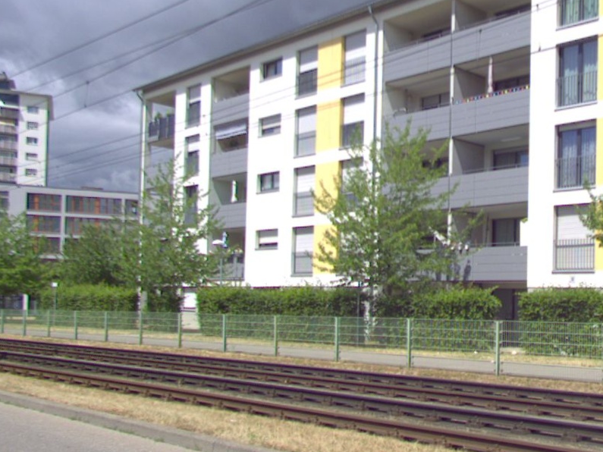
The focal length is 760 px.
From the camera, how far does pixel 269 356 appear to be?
20.9 m

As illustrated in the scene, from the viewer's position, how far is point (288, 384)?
1460 cm

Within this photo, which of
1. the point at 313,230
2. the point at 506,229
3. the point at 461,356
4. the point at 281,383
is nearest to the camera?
the point at 281,383

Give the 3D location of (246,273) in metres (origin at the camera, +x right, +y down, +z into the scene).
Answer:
(-2.65, 2.35, 39.09)

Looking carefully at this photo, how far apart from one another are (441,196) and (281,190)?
42.7 ft

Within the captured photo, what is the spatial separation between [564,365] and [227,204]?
95.4 ft

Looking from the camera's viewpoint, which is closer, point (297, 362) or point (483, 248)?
point (297, 362)

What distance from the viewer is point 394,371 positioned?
1629 cm

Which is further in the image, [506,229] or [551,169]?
[506,229]

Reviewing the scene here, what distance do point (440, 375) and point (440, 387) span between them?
4.02 ft

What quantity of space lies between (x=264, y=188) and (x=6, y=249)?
56.6 feet

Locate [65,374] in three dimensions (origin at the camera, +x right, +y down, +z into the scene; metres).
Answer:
(-4.58, 2.90, 16.05)

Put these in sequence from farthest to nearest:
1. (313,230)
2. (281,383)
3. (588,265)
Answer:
(313,230) → (588,265) → (281,383)

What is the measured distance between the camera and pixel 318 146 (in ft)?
116

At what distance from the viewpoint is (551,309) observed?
19.7 metres

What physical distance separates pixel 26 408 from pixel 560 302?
13.8 metres

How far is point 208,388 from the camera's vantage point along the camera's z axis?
14.3m

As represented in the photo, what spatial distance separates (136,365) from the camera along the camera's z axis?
19864 mm

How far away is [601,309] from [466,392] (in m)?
7.08

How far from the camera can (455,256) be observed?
25.7 metres

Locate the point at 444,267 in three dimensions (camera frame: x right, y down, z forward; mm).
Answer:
(4545, 1269, 23823)

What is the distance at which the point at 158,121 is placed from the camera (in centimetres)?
4745

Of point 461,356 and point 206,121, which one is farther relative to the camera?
point 206,121
